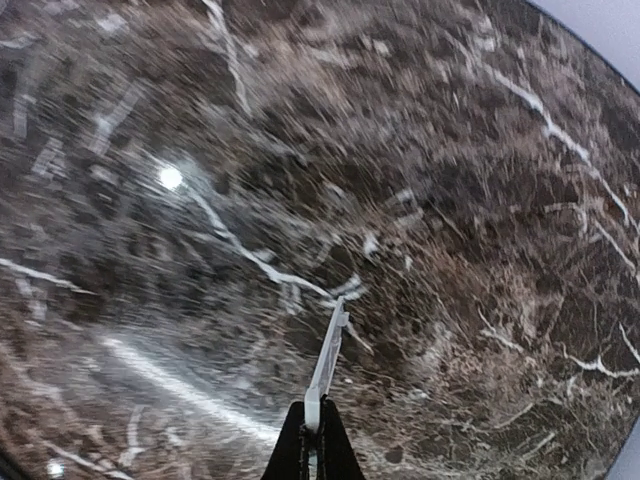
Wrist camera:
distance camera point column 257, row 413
About 23.2 centimeters.
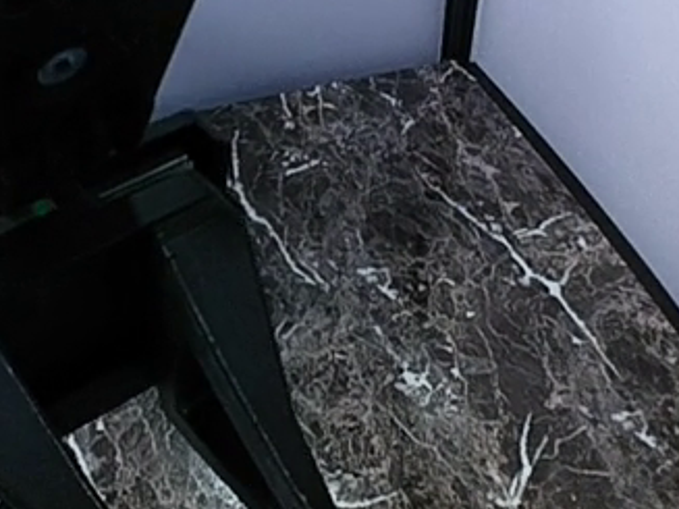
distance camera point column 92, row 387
About 16.6 centimeters.
